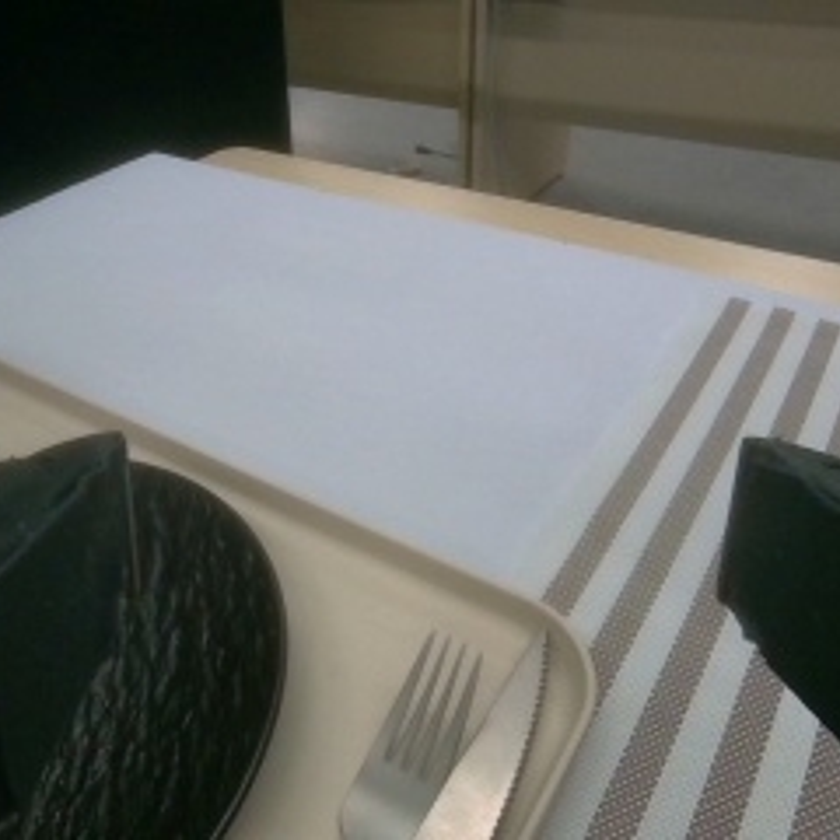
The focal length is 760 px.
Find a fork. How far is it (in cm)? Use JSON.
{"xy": [414, 743], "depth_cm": 22.8}
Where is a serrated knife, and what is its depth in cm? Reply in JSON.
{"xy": [488, 778], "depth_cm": 21.4}
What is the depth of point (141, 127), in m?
1.208
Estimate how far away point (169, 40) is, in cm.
119.3
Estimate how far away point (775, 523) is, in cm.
8.7
